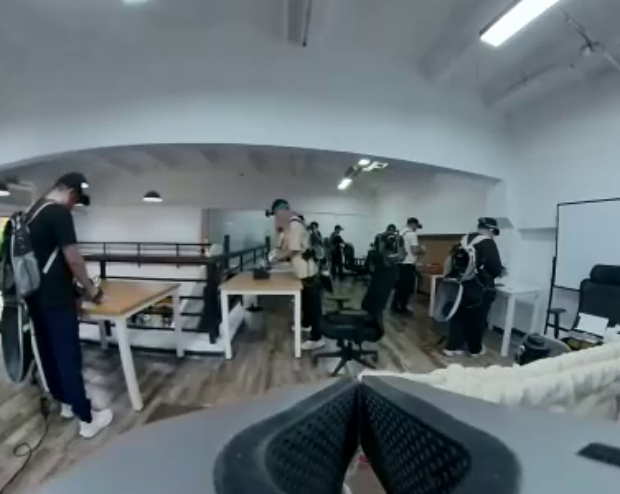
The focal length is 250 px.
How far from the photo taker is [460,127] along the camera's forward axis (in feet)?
8.121

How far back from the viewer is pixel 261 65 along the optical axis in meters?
2.300

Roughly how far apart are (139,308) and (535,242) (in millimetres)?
3952

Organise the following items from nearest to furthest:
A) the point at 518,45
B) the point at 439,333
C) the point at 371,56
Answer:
the point at 518,45, the point at 371,56, the point at 439,333

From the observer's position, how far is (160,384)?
5.887 ft

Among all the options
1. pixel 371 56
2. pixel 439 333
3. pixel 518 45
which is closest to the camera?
pixel 518 45

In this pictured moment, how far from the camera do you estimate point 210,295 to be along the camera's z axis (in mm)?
2466

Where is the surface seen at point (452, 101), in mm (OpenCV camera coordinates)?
(1668, -1822, 2454)

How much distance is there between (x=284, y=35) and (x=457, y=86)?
2134 millimetres

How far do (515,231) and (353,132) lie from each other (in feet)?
7.734

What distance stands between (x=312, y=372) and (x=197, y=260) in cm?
154.2

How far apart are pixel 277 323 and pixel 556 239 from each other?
3.532m

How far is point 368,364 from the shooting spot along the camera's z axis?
2067 millimetres

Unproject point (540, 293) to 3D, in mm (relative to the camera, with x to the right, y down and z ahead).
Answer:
(2611, 544, 2076)

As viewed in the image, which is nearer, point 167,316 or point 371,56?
point 371,56

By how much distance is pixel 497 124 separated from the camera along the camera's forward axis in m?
2.488

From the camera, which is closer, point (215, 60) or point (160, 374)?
point (160, 374)

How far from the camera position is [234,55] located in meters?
2.261

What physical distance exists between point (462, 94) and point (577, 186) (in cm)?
177.1

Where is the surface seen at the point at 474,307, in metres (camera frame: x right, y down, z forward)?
(1.637, 0.616, 2.112)

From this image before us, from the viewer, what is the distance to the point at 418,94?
95.78 inches

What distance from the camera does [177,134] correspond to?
7.461ft

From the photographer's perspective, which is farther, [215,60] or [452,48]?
[215,60]
